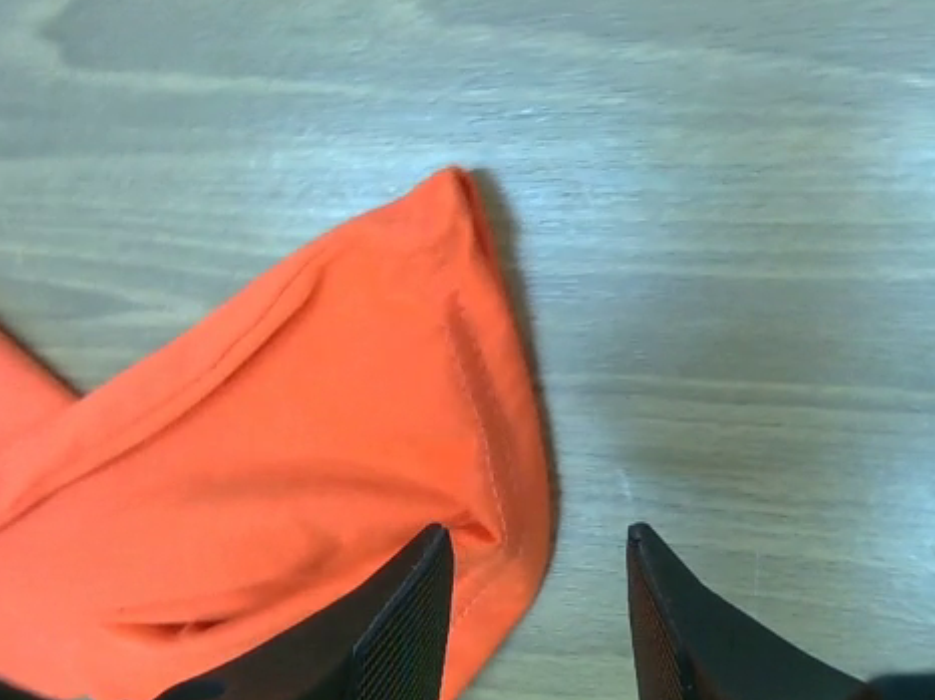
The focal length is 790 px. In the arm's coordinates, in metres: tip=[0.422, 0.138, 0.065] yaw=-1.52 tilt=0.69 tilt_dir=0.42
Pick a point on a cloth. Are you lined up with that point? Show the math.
Cloth: pixel (127, 534)
Spot straight below the gripper: (599, 472)
Error right in the image ≈ -0.133 m
Error up in the image ≈ -0.023 m
Image right, in the arm's axes = (cos(yaw), sin(yaw)) = (cos(-1.52), sin(-1.52)) = (0.051, -0.999)
Image up, in the arm's axes = (-sin(yaw), cos(yaw)) = (0.999, 0.051)
Move = error right × image right + error up × image up = -0.133 × (0.051, -0.999) + (-0.023) × (0.999, 0.051) = (-0.030, 0.132) m
Target = tip + move = (0.422, 0.138) + (-0.030, 0.132) = (0.392, 0.270) m
Length of the move = √((-0.030)² + 0.132²) = 0.135 m
Lined up (within 0.02 m)? 0.135 ≥ 0.02, so no
